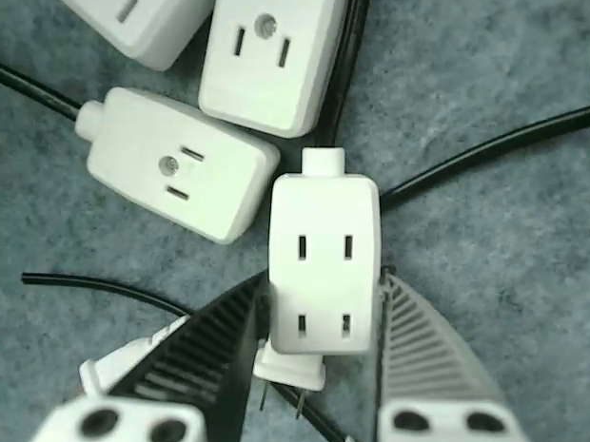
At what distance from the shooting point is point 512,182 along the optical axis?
11.1 cm

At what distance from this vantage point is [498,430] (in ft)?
0.234

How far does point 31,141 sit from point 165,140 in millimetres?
49

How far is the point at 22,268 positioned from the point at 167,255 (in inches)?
1.97

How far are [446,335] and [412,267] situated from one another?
0.029 m

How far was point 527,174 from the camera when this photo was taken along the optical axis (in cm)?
11.0

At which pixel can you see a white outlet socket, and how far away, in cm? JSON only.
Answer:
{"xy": [323, 228], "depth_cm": 10.8}

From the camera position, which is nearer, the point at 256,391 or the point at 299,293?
the point at 299,293

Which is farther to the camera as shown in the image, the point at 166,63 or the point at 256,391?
the point at 256,391

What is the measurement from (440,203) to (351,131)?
31 millimetres

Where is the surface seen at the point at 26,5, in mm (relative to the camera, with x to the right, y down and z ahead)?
(-71, -57, 112)

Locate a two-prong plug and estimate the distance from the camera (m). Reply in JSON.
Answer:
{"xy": [288, 369], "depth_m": 0.124}

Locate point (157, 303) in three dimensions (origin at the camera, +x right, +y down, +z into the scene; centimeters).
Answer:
(-4.3, 2.6, 13.4)

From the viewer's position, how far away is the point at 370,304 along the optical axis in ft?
0.365

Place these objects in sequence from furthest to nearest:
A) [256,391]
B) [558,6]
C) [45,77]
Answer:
[256,391] > [45,77] > [558,6]

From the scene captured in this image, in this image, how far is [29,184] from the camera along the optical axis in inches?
5.07

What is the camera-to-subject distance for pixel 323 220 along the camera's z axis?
107 mm

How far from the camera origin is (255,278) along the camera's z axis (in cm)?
11.9

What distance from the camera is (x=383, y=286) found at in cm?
11.4
